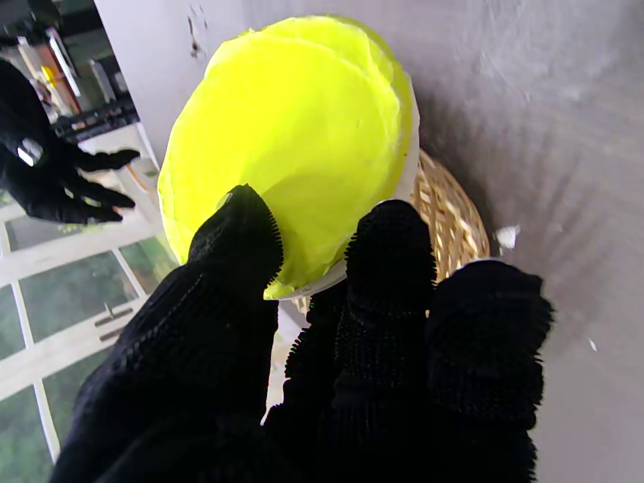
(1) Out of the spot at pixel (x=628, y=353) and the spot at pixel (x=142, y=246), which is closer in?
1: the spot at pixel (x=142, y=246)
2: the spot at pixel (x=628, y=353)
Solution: 2
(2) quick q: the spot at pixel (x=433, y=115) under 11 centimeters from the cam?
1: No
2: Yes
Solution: 1
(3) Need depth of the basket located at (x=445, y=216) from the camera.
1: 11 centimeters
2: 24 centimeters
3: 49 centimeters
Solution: 2
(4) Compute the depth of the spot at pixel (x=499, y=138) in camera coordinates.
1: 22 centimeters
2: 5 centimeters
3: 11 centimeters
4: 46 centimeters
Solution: 1
